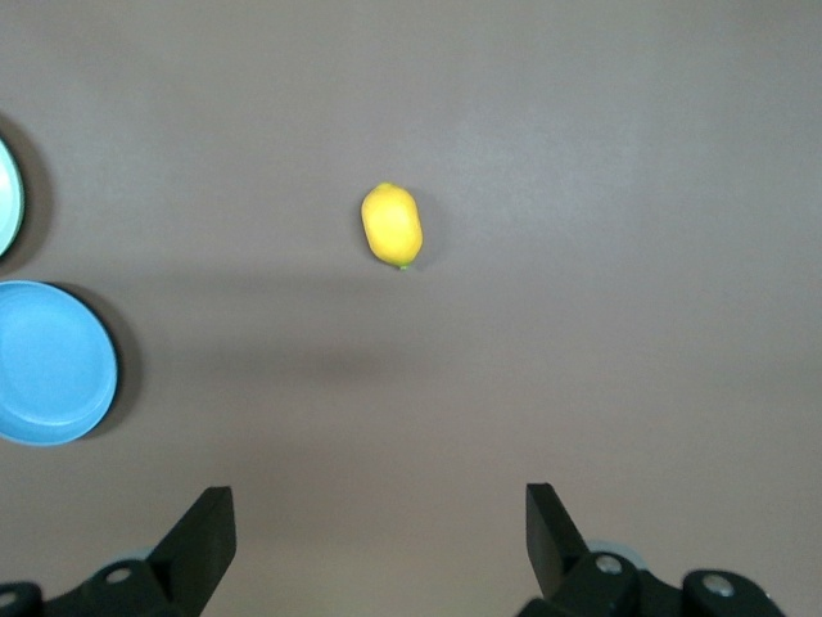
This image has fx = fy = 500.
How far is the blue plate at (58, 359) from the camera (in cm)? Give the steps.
Physical size ≈ 19.0 cm
Opposite edges: (58, 289), (58, 444)
Apparent size = 444 − 289 = 155 px
Distance = focal length × physical size / apparent size = 500 × 19.0 / 155 = 61.3 cm
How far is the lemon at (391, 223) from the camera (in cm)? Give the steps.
Physical size ≈ 9.2 cm
Opposite edges: (382, 184), (402, 269)
Apparent size = √((402 − 382)² + (269 − 184)²) = 87 px
Distance = focal length × physical size / apparent size = 500 × 9.2 / 87 = 52.9 cm
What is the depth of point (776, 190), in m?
0.541
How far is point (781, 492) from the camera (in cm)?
60.6
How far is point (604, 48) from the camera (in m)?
0.520
